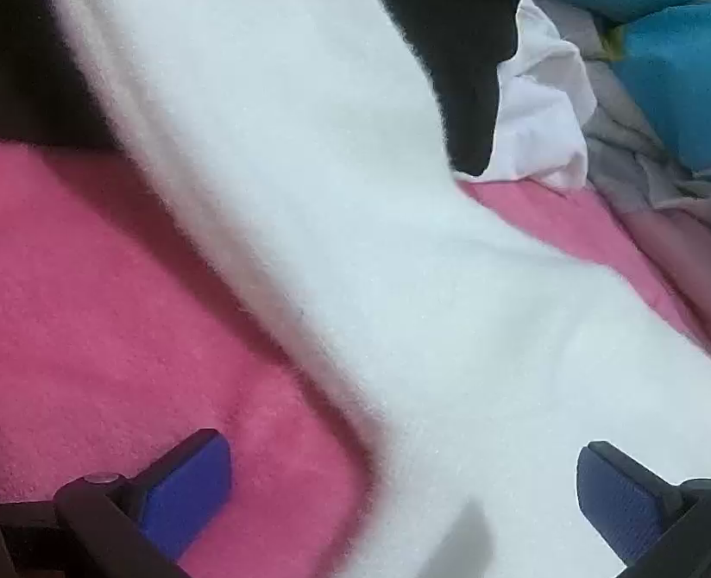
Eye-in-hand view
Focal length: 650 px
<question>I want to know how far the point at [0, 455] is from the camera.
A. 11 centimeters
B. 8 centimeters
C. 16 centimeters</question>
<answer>A.</answer>
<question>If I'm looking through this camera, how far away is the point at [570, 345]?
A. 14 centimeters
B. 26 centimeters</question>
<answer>B.</answer>
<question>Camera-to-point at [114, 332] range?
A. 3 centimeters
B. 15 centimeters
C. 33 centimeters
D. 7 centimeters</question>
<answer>B.</answer>
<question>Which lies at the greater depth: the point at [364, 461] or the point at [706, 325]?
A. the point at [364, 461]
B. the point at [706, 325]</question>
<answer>B.</answer>
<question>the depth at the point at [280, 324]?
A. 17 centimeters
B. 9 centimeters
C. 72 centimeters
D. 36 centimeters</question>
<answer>A.</answer>
